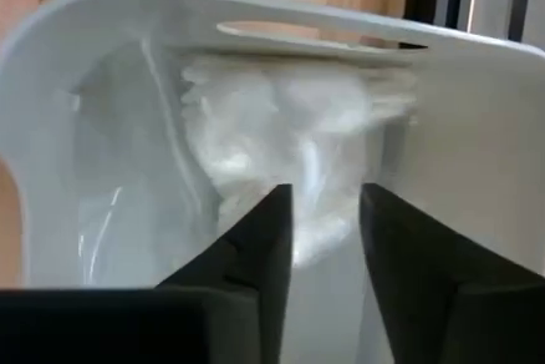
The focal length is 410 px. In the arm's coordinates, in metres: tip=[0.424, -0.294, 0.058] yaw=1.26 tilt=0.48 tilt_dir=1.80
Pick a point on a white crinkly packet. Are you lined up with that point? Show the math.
White crinkly packet: at (273, 129)
Where the gripper would land: (298, 187)
Error right in the picture ≈ -0.008 m
Error up in the picture ≈ 0.019 m
Picture right, in the arm's axes = (cos(yaw), sin(yaw)) = (cos(1.26), sin(1.26)) = (0.306, 0.952)
Picture up, in the arm's axes = (-sin(yaw), cos(yaw)) = (-0.952, 0.306)
Move = error right × picture right + error up × picture up = -0.008 × (0.306, 0.952) + 0.019 × (-0.952, 0.306) = (-0.021, -0.002) m
Target = tip + move = (0.424, -0.294) + (-0.021, -0.002) = (0.403, -0.296) m
Distance to move = √((-0.021)² + (-0.002)²) = 0.021 m
Lined up (within 0.02 m)? 0.021 ≥ 0.02, so no
